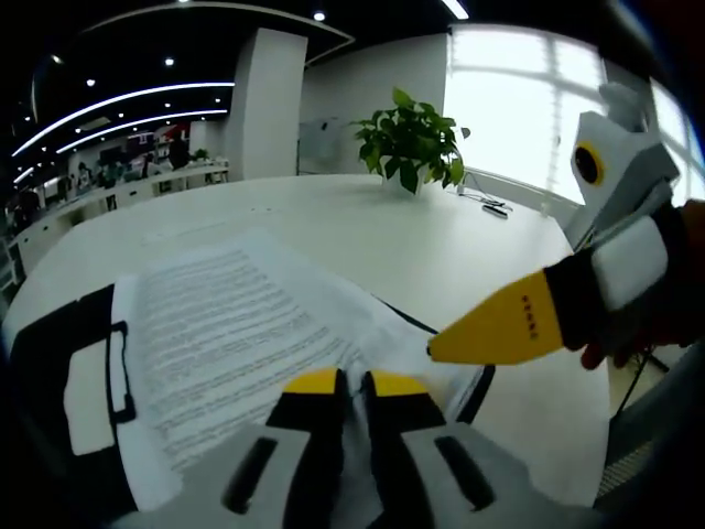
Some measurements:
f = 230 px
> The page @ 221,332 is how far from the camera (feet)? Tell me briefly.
Estimated at 0.4 ft.
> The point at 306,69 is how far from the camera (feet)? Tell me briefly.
Estimated at 10.0 ft.
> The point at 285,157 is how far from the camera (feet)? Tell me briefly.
Estimated at 8.7 ft.
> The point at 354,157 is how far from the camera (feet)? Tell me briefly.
Estimated at 9.4 ft.
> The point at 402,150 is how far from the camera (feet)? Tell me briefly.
Estimated at 2.1 ft.
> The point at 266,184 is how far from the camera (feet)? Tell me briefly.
Estimated at 2.5 ft.
